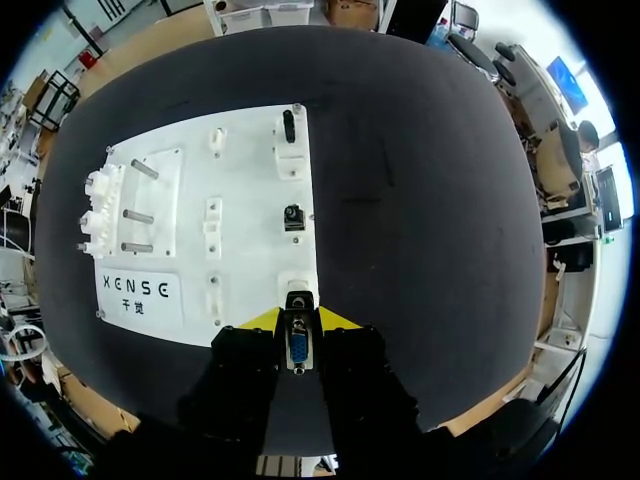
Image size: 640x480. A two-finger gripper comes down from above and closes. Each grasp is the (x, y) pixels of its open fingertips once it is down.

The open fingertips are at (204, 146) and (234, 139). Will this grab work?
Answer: Yes

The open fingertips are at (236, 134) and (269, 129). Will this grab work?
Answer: No

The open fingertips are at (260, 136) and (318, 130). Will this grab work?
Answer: Yes

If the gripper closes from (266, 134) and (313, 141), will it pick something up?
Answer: Yes

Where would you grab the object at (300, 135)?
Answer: [[270, 137], [309, 136]]

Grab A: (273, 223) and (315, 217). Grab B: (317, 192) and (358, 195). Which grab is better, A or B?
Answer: A

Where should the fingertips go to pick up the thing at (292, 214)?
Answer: [[273, 221], [317, 220]]

